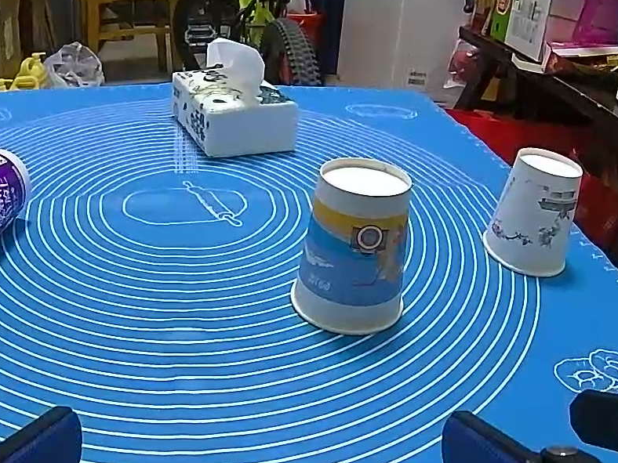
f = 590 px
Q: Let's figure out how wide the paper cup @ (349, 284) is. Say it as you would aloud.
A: Fifty-five millimetres.
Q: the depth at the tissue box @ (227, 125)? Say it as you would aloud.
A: Five hundred three millimetres.
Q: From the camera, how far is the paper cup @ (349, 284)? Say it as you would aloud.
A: Three hundred twelve millimetres.
